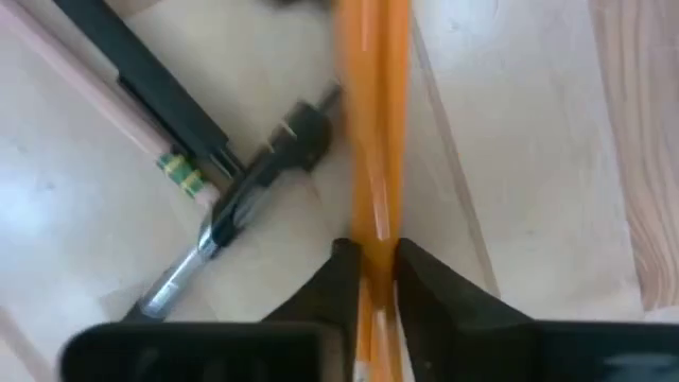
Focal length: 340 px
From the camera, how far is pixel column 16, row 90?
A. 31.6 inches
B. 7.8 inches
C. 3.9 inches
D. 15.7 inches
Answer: C
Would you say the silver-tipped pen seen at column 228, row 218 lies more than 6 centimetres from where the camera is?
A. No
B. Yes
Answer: B
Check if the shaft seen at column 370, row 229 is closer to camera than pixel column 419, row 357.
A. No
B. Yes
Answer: A
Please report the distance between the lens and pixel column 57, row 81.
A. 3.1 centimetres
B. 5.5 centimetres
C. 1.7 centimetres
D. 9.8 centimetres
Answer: D
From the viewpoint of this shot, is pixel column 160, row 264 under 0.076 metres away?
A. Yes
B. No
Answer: B
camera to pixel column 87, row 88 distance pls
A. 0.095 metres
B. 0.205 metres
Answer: A
